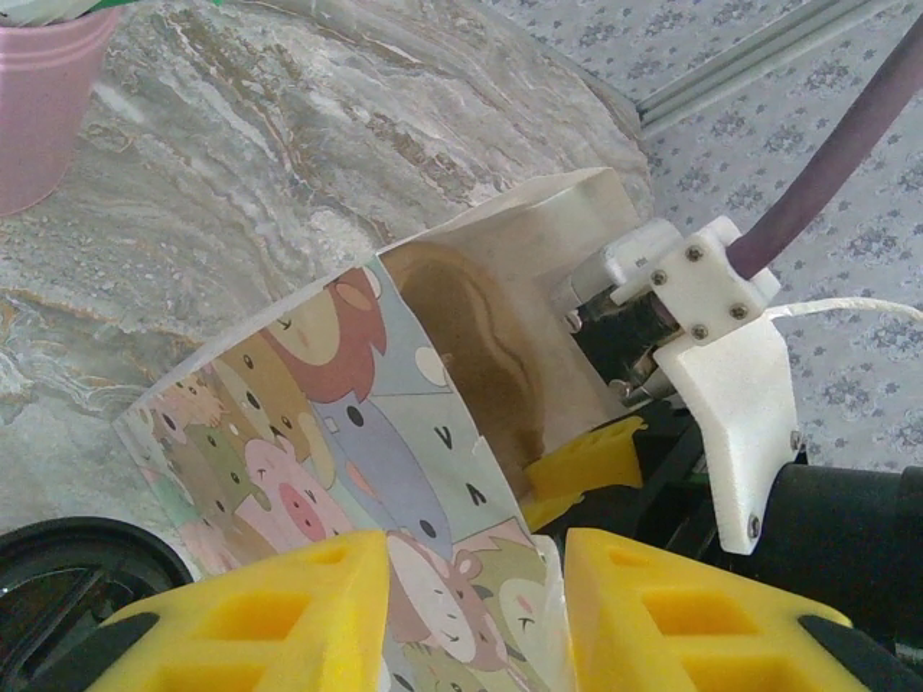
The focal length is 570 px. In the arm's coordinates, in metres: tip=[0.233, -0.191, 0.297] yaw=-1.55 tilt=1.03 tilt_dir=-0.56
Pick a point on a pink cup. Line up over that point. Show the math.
Pink cup: pixel (49, 64)
Where the gripper would land: (167, 555)
Gap right in the image ≈ -0.077 m
Gap up in the image ≈ 0.166 m
Image right, in the arm's axes = (cos(yaw), sin(yaw)) = (cos(-1.55), sin(-1.55)) = (0.021, -1.000)
Image up, in the arm's axes = (-sin(yaw), cos(yaw)) = (1.000, 0.021)
Move = gap right × image right + gap up × image up = -0.077 × (0.021, -1.000) + 0.166 × (1.000, 0.021) = (0.164, 0.080) m
Goal = tip + move = (0.233, -0.191) + (0.164, 0.080) = (0.397, -0.111) m
Distance to move = √(0.164² + 0.080²) = 0.182 m
Lined up already (within 0.02 m)? 0.182 ≥ 0.02, so no
